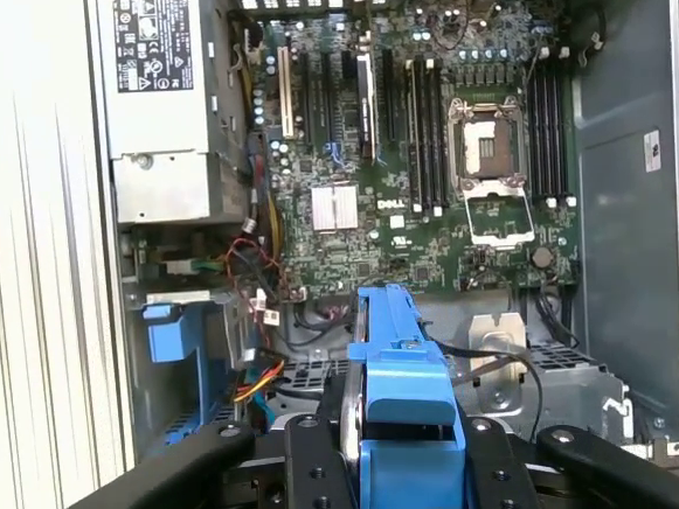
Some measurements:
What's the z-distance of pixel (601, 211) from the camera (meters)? 0.432 m.
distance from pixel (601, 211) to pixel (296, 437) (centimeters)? Straight line: 42.7 cm.
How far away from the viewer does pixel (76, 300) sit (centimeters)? I'd estimate 48.5 cm.
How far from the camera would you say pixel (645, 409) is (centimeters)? Approximately 37.6 cm.
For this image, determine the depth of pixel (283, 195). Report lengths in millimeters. 462 mm from the camera.
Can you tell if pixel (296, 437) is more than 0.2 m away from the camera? No.
